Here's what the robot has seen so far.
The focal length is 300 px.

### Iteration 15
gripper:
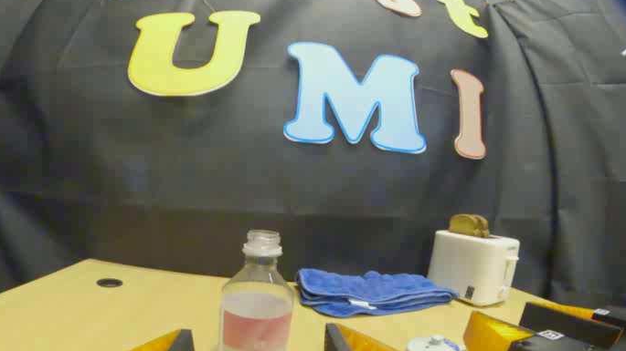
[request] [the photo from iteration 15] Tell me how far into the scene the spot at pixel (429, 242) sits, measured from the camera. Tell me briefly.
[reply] Close to 741 mm.

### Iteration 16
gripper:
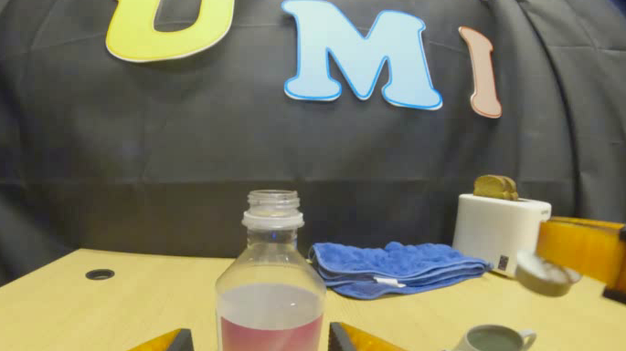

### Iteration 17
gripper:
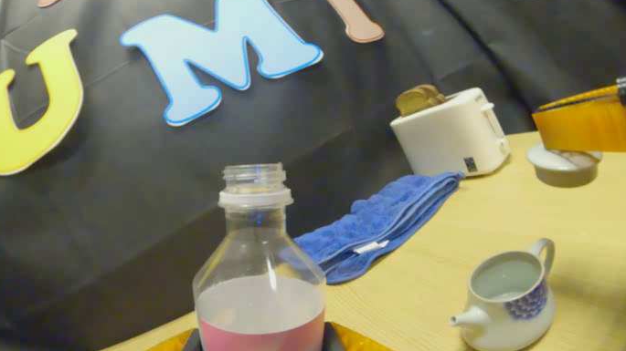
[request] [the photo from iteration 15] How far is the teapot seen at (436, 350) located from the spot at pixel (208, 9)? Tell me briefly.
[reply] About 1009 mm.

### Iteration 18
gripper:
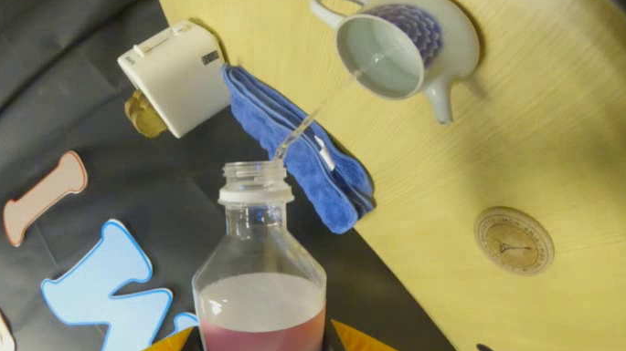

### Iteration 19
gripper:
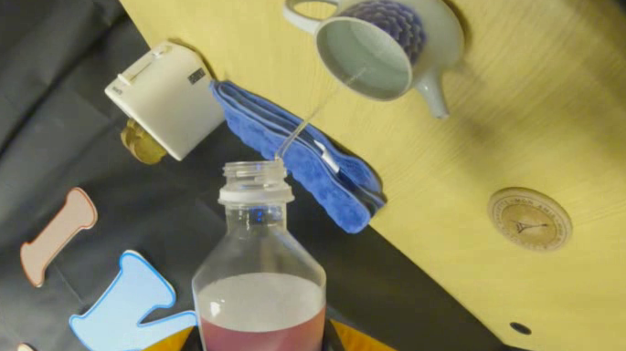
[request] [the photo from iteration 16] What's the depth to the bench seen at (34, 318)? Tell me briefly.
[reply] Estimated at 207 mm.
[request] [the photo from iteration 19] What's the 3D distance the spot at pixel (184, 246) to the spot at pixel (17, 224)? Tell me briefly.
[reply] My estimate is 591 mm.
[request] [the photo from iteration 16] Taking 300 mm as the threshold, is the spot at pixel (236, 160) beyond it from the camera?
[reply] yes
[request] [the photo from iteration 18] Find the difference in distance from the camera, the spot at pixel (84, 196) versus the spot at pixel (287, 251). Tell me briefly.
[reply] It's 402 mm farther away.
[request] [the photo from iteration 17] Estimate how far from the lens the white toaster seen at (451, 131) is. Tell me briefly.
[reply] Estimated at 521 mm.
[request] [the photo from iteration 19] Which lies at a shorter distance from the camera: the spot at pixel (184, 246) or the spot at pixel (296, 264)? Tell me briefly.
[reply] The spot at pixel (296, 264) is nearer the lens.
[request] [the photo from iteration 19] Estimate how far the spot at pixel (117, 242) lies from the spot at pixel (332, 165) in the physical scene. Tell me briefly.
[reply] About 488 mm.
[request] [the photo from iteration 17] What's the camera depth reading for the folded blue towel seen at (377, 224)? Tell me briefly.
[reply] It's about 489 mm away.
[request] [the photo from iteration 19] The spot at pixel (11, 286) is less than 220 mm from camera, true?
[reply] no
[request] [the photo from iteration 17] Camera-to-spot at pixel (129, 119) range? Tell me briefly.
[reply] Around 487 mm.
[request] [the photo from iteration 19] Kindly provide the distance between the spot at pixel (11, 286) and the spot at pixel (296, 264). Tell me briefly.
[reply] roughly 946 mm
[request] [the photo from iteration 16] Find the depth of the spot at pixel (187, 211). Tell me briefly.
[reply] Its depth is about 547 mm.
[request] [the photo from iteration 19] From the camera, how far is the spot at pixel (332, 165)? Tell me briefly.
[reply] Maybe 445 mm.
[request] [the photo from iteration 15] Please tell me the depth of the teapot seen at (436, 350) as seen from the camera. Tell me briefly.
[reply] It's 230 mm away.
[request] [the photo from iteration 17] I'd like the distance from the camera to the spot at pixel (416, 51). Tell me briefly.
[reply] The spot at pixel (416, 51) sits about 769 mm away.
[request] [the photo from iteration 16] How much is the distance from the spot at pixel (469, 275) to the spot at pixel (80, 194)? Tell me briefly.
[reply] ~851 mm
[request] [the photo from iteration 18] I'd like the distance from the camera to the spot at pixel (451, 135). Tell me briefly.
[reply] Roughly 243 mm from the viewpoint.
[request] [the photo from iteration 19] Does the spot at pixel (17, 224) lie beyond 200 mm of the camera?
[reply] yes
